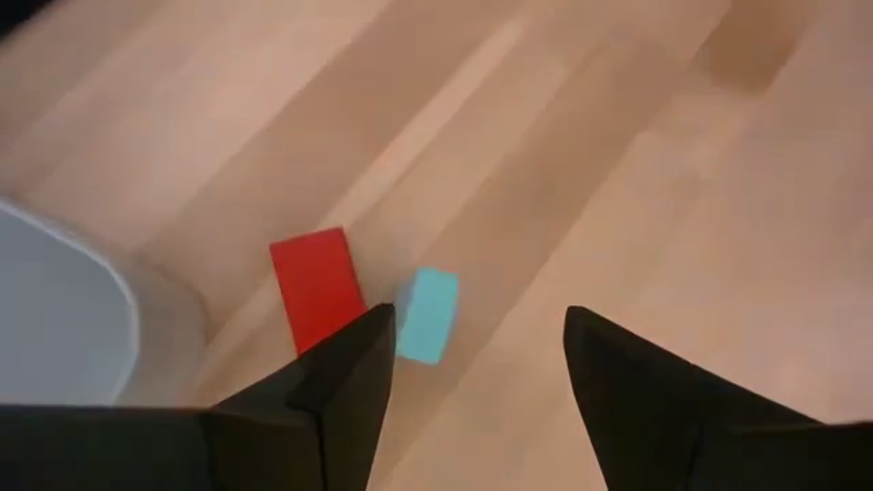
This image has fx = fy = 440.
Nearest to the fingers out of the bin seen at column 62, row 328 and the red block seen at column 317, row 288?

the red block

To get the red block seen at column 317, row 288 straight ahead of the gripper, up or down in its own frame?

down

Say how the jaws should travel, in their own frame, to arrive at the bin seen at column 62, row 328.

left: 16.1 cm, then down: 3.3 cm, then forward: 5.5 cm

